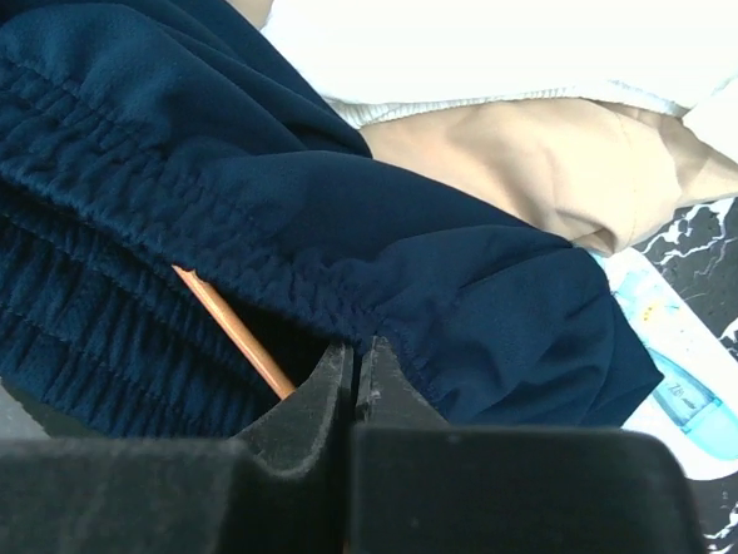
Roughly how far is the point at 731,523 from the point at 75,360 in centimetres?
36.4

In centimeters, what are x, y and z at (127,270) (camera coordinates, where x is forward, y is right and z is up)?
(14.3, -6.3, 0.2)

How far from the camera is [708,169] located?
271mm

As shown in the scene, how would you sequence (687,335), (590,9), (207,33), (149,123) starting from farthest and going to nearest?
(687,335) → (590,9) → (207,33) → (149,123)

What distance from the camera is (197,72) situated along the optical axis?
5.64 inches

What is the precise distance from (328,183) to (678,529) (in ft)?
0.455

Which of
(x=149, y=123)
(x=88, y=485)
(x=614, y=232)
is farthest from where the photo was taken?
(x=614, y=232)

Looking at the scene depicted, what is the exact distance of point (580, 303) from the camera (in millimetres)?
193

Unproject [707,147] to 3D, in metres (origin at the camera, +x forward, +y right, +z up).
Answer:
(0.267, 0.171, 0.066)

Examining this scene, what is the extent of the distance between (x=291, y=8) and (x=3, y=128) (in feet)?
0.536

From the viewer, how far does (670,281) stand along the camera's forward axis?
29.8 cm

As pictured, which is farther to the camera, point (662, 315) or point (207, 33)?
point (662, 315)

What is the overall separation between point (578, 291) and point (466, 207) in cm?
5.1

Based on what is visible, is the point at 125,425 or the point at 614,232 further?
the point at 614,232

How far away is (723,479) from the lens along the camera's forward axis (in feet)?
1.022

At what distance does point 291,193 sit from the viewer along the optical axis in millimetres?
150

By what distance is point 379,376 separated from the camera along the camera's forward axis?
0.344ft

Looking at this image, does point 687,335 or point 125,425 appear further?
point 687,335

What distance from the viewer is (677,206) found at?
280 mm

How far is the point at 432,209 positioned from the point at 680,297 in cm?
19.6

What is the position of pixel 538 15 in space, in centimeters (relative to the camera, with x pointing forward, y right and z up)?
(23.1, 7.3, 11.2)

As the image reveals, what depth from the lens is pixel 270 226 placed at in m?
0.145
